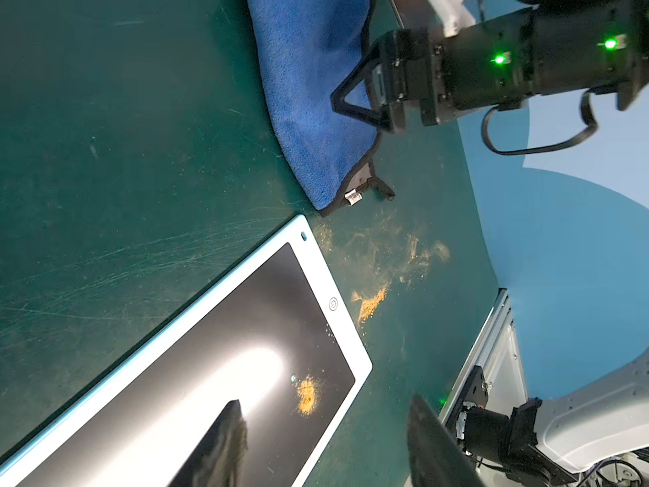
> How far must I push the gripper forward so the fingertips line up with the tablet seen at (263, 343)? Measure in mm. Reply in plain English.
Counting only the direction the gripper points, the tablet seen at (263, 343) is ahead of the jaw tips by 136 millimetres.
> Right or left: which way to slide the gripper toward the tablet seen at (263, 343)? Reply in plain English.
With the gripper as reference, the tablet seen at (263, 343) sits to the left.
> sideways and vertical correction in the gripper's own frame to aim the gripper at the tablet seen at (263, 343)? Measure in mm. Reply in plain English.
In gripper coordinates, pointing the fingers straight at the tablet seen at (263, 343) calls for a shift of 52 millimetres to the left and 131 millimetres down.
